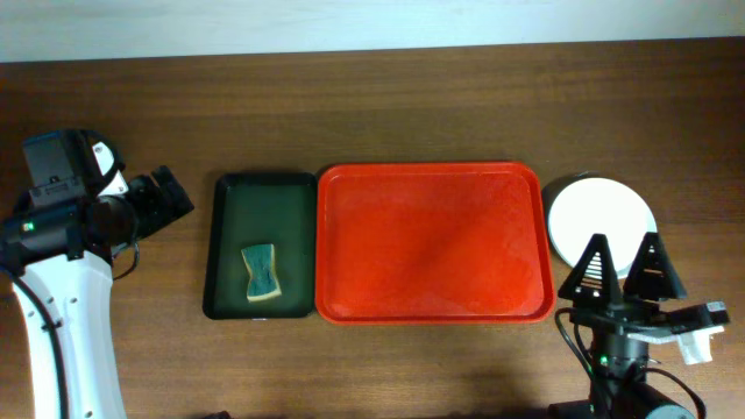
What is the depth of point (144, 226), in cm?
63.6
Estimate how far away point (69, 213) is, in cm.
46.1
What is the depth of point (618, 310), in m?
0.54
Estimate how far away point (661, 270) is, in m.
0.61
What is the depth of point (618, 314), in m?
0.55
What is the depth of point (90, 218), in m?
0.47
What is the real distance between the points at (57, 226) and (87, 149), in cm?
11.9
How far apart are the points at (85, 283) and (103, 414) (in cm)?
10.8
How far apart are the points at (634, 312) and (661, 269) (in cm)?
8.7
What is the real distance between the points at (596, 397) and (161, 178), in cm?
57.2
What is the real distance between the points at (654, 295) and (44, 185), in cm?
66.0
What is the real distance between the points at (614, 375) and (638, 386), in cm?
4.3
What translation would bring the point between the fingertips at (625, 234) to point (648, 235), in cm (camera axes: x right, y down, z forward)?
3.9, 0.3, 2.5
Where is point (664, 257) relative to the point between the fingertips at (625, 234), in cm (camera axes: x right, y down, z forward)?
4.9, 2.7, 1.0
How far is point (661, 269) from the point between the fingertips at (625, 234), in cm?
6.3
